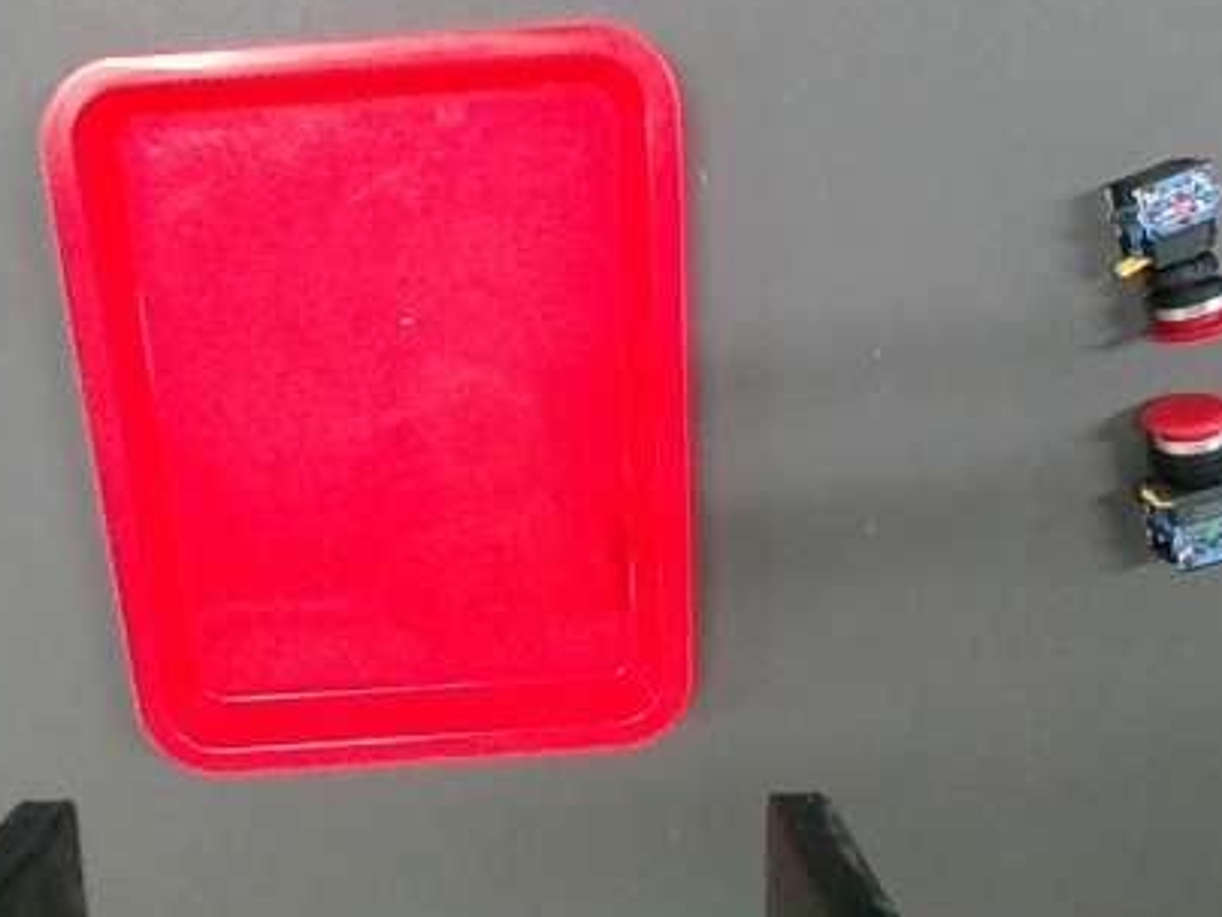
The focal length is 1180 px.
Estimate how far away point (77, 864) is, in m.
0.15
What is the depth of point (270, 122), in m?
0.51
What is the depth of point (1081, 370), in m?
0.55
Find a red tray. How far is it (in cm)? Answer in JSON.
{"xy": [376, 267], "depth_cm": 52.5}
